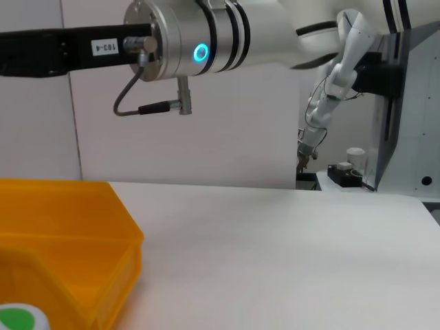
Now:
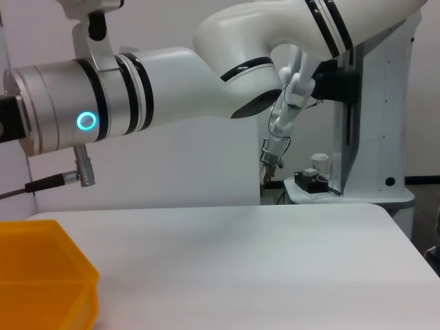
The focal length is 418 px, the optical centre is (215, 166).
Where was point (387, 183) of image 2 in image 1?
[423, 182]
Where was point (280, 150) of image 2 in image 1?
[315, 142]
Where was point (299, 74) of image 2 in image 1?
[341, 65]
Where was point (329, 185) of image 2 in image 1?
[363, 181]
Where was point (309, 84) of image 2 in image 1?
[350, 75]
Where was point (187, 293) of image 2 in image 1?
[222, 263]
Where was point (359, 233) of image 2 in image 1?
[394, 222]
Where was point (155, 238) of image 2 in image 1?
[192, 212]
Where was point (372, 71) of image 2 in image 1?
[418, 66]
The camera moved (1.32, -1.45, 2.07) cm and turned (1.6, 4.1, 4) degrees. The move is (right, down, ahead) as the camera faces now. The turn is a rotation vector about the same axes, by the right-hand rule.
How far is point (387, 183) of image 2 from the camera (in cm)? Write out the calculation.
In image 1: (423, 182)
Lens distortion: small
With the camera's turn undone = (423, 182) rotated by (-1.6, -4.1, -4) degrees = (388, 180)
Shift in y = 180 − 183 = -3 px, too small to triangulate
Depth ≈ 201.9 cm
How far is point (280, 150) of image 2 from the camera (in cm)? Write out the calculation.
In image 1: (315, 142)
Lens distortion: small
With the camera's turn undone = (315, 142) rotated by (-1.6, -4.1, -4) degrees = (282, 148)
Shift in x = 282 − 280 = 2 px, too small to triangulate
Depth ≈ 199.9 cm
